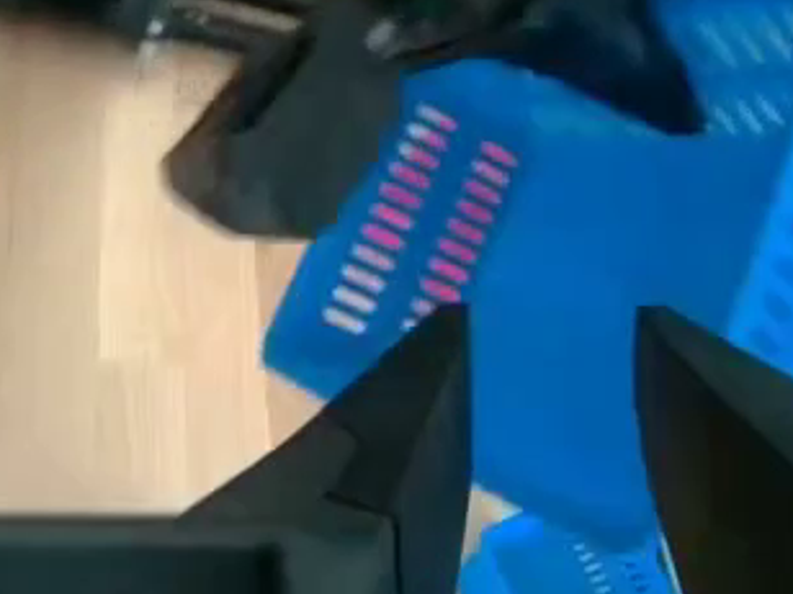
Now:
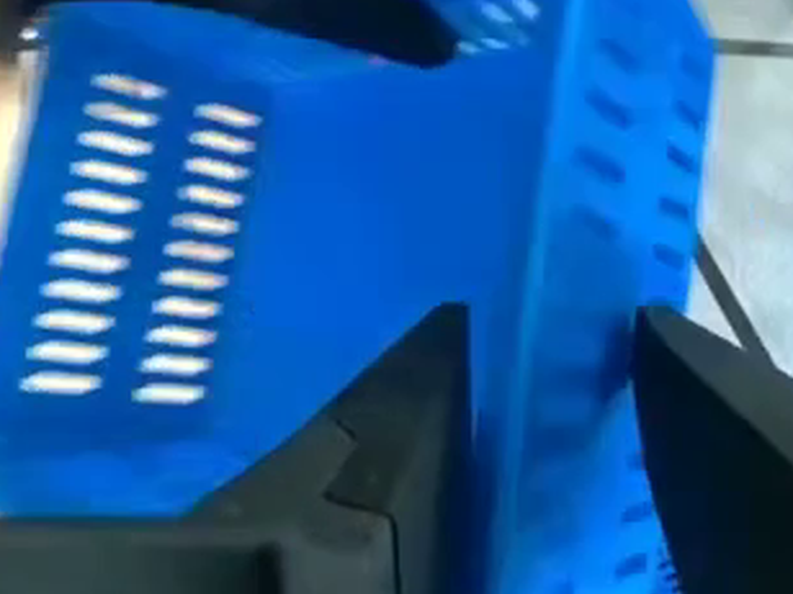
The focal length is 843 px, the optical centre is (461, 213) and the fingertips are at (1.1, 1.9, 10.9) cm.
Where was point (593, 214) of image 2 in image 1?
[778, 296]
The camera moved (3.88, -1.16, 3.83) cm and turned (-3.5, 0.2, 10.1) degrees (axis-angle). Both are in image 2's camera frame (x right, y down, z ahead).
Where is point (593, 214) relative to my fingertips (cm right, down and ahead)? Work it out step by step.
Same point in image 1: (778, 296)
Lens distortion: small
With the camera's turn undone = (778, 296) rotated by (3.5, -0.2, -10.1) degrees = (779, 188)
Shift in x = 779 − 593 = 186 px
Pixels from centre = 779 − 461 = 318 px
Depth = (focal length × move right − pixels from centre × move ahead) ÷ shift = (843 × 3.88 − 318 × 3.83) ÷ 186 = (3270.84 − 1217.94) ÷ 186 = 2052.9 ÷ 186 = 11.0 cm
Right of the camera = (x − centre x) × depth ÷ focal length = (593 − 461) × 11.0 ÷ 843 = 1.7 cm
Down from the camera = (y − centre y) × depth ÷ focal length = (214 − 213) × 11.0 ÷ 843 = 0.0 cm
From the fingertips = (right, down, depth) − fingertips = (1.7, 0.0, 11.0) − (1.1, 1.9, 10.9) = (0.6, -1.9, 0.1) cm
Between the fingers? maybe
